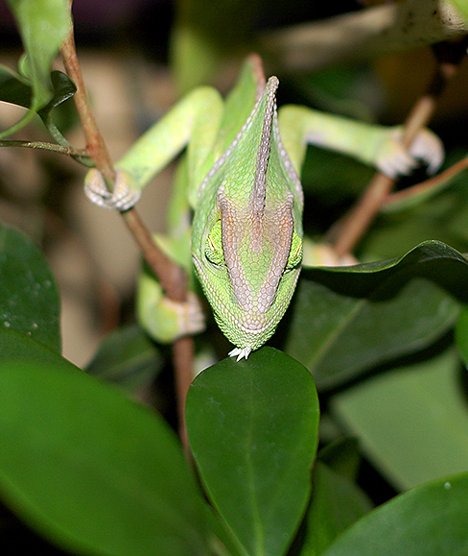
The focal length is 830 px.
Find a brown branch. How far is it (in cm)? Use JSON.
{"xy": [135, 226], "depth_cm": 25.1}
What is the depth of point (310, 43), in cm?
36.5
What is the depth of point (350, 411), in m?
0.321
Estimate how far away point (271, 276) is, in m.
0.226
